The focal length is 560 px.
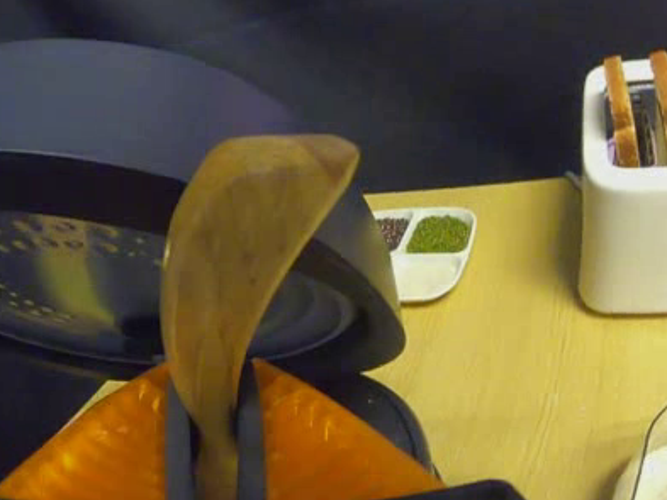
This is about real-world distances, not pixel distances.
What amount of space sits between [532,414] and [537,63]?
1.544 feet

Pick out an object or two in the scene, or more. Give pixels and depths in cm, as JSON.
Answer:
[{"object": "spoon", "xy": [229, 263], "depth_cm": 10.3}, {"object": "table", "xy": [530, 361], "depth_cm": 46.2}, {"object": "toaster", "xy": [654, 199], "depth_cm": 35.8}]

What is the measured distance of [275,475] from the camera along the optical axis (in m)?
0.096

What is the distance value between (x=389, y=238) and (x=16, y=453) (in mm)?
1087

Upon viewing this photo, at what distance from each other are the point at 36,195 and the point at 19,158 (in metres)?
0.014

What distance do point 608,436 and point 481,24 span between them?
0.533m

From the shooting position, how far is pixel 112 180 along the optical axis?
10.6 cm

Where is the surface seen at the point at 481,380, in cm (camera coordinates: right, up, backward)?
(13.4, -13.6, -46.5)

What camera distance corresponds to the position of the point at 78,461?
0.299 feet

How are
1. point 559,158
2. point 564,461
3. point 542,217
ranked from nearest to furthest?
1. point 564,461
2. point 542,217
3. point 559,158

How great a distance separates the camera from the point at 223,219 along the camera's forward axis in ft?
0.323

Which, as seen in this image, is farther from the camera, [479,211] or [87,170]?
[479,211]

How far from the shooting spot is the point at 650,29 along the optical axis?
1.820 ft

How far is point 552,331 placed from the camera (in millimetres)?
480

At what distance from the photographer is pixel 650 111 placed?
42.9 centimetres

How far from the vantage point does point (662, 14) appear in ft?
1.757

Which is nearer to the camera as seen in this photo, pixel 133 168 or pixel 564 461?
pixel 133 168

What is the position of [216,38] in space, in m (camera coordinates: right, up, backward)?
(-0.145, 0.305, -0.637)
